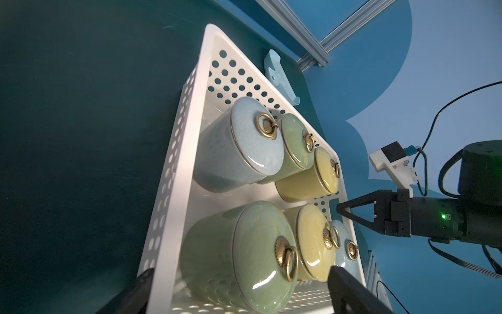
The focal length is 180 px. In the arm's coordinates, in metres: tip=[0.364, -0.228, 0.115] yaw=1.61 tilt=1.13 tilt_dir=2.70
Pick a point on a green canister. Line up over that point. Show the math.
Green canister: pixel (248, 269)
Spot straight below the gripper: (168, 267)
Offset right in the image ≈ 0.018 m
Offset up in the image ≈ -0.002 m
Image right, in the arm's axes = (cos(yaw), sin(yaw)) = (cos(1.61), sin(1.61)) = (-0.039, 0.999)
Image up, in the arm's axes = (-sin(yaw), cos(yaw)) = (-0.999, -0.039)
Move = offset right * image right + offset up * image up = 0.018 * (-0.039, 0.999) + (-0.002) * (-0.999, -0.039) = (0.001, 0.018) m
Target = tip + move = (0.364, -0.228) + (0.001, 0.018) = (0.365, -0.210) m
Length of the move = sqrt(0.001^2 + 0.018^2) = 0.018 m
Already lined up (within 0.02 m)? 0.018 < 0.02, so yes
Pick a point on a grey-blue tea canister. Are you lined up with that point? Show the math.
Grey-blue tea canister: pixel (239, 156)
Spot straight below the gripper: (168, 267)
Offset right in the image ≈ 0.010 m
Offset up in the image ≈ 0.079 m
Image right, in the arm's axes = (cos(yaw), sin(yaw)) = (cos(1.61), sin(1.61)) = (-0.039, 0.999)
Image up, in the arm's axes = (-sin(yaw), cos(yaw)) = (-0.999, -0.039)
Move = offset right * image right + offset up * image up = 0.010 * (-0.039, 0.999) + 0.079 * (-0.999, -0.039) = (-0.079, 0.007) m
Target = tip + move = (0.364, -0.228) + (-0.079, 0.007) = (0.285, -0.221) m
Length of the move = sqrt((-0.079)^2 + 0.007^2) = 0.079 m
Lined up (within 0.02 m)? 0.079 >= 0.02, so no
